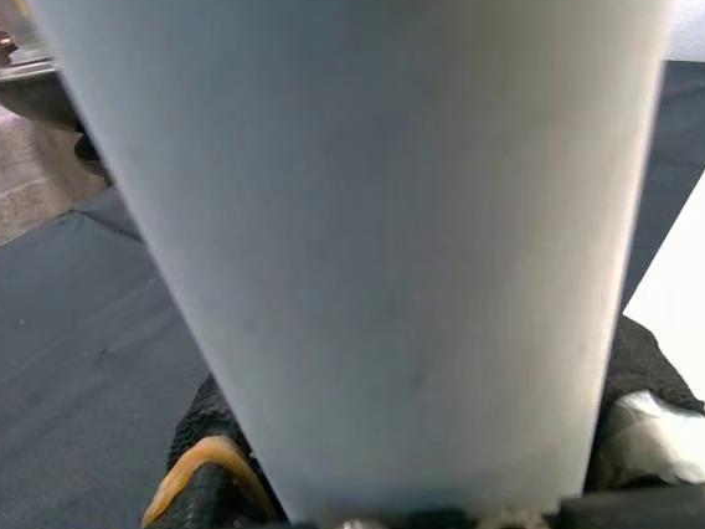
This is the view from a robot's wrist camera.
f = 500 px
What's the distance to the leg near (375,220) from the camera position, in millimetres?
44 millimetres
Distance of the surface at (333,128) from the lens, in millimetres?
40 millimetres
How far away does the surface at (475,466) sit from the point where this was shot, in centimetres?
6.2 centimetres
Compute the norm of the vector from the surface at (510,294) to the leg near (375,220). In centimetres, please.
1.7 centimetres
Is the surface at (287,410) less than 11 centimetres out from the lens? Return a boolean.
True
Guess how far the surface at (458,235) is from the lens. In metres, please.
0.045 metres
